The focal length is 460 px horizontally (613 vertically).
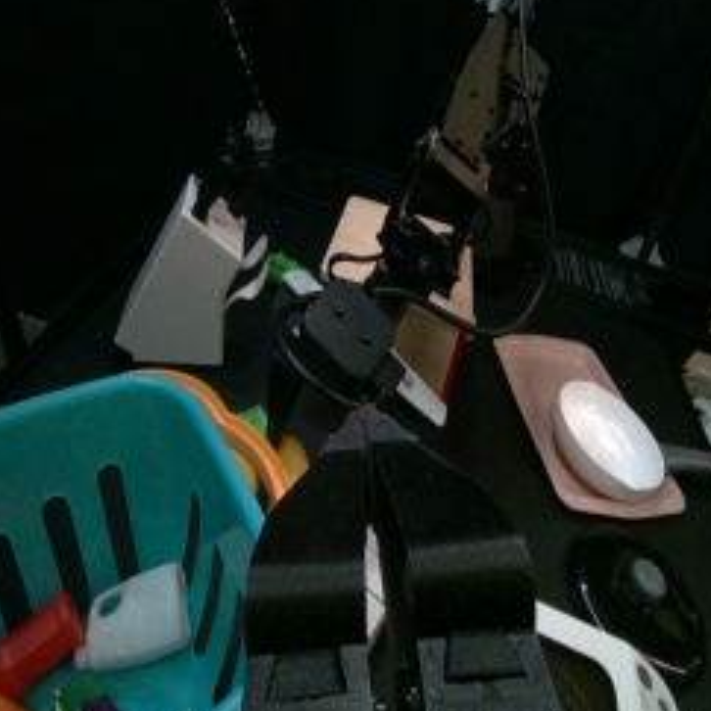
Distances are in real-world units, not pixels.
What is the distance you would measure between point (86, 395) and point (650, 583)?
423 mm

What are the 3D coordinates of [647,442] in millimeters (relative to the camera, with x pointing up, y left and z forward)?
(-68, -306, 479)

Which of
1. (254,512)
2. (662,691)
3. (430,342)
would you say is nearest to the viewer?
(254,512)

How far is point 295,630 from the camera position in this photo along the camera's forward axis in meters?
0.070

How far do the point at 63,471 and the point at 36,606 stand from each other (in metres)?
0.074

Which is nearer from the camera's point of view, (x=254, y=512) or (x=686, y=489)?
(x=254, y=512)

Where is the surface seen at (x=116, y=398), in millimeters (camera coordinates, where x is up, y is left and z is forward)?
(-20, 146, 279)

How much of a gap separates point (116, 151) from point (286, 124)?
445 millimetres

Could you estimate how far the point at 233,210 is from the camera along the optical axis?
476 millimetres

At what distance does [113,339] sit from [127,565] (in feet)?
0.795

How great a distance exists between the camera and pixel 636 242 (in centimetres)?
79.8

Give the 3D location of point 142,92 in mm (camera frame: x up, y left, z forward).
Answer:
(249, 269, 578)

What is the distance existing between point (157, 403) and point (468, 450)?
313mm

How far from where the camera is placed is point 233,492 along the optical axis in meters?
0.248

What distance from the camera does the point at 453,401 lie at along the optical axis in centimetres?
52.3

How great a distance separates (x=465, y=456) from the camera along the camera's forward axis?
0.472 meters

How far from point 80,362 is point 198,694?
0.297 meters

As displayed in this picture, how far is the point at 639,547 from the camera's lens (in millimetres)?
413

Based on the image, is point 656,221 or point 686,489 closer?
point 686,489

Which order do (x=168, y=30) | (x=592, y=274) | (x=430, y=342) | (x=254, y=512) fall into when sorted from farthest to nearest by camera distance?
(x=592, y=274)
(x=168, y=30)
(x=430, y=342)
(x=254, y=512)

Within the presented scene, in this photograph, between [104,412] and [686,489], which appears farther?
[686,489]

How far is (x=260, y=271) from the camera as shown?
1.555 ft

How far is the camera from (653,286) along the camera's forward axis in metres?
0.784
